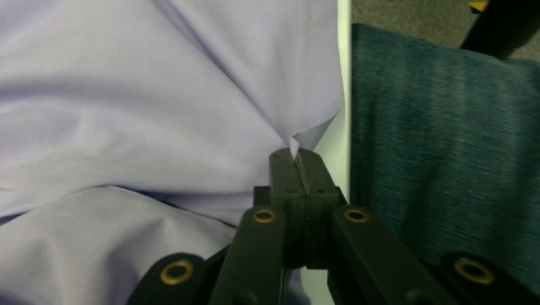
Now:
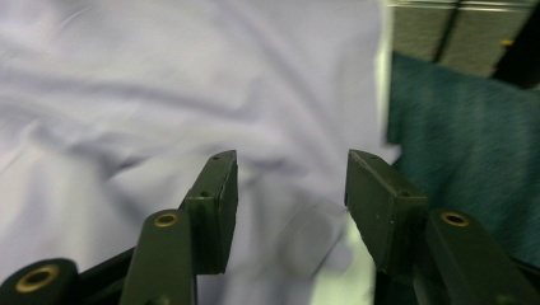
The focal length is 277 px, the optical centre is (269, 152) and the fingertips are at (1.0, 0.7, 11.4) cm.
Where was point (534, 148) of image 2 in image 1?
[525, 132]
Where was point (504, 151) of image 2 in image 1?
[492, 139]
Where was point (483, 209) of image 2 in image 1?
[471, 210]
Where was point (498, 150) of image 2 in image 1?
[484, 138]
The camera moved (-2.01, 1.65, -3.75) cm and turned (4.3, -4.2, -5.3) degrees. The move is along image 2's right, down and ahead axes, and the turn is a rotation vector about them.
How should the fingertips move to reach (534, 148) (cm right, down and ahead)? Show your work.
Match in image 1: (525, 132)
Lens distortion: small
Corrected for the turn = (525, 132) rotated by (-4.3, 4.2, 5.3) degrees = (565, 179)
Shift in x = 565 − 534 = 31 px
Pixels from centre = 565 − 269 = 296 px
Depth = (focal length × move right − pixels from centre × move ahead) / shift = (277 × (-2.01) − 296 × (-3.75)) / 31 = (-556.77 − (-1110)) / 31 = 553.23 / 31 = 17.8 cm
Right of the camera ≈ 17.2 cm
Down from the camera ≈ -0.3 cm
Offset = (right, down, depth) − fingertips = (17.2, -0.3, 17.8) − (1.0, 0.7, 11.4) = (16.2, -1.0, 6.4) cm
Between the fingers? no
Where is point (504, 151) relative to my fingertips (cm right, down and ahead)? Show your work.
Match in image 1: (492, 139)
Lens distortion: small
Corrected for the turn = (492, 139) rotated by (-4.3, 4.2, 5.3) degrees = (527, 183)
Shift in y = 183 − 151 = 32 px
Pixels from centre = 183 − 152 = 31 px
Depth = (focal length × move down − pixels from centre × move ahead) / shift = (277 × 1.65 − 31 × (-3.75)) / 32 = (457.05 − (-116.25)) / 32 = 573.3 / 32 = 17.9 cm
Right of the camera ≈ 15.4 cm
Down from the camera ≈ -0.1 cm
Offset = (right, down, depth) − fingertips = (15.4, -0.1, 17.9) − (1.0, 0.7, 11.4) = (14.4, -0.8, 6.5) cm
Between the fingers? no
